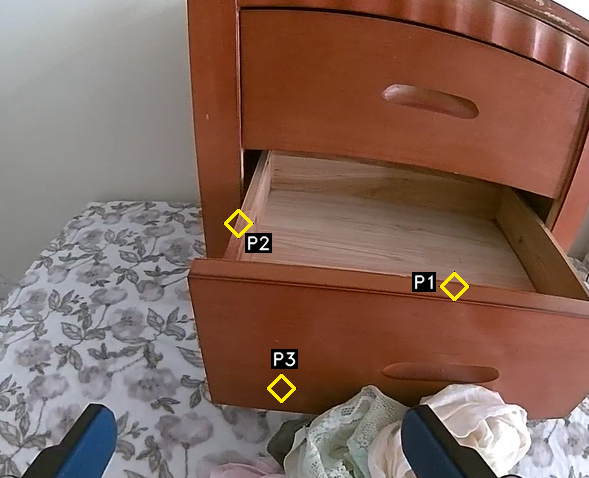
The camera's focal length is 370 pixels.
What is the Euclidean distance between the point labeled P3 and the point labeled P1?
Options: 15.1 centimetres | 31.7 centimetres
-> 15.1 centimetres
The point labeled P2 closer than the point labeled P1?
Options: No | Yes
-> No
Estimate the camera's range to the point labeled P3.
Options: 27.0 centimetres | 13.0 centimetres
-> 27.0 centimetres
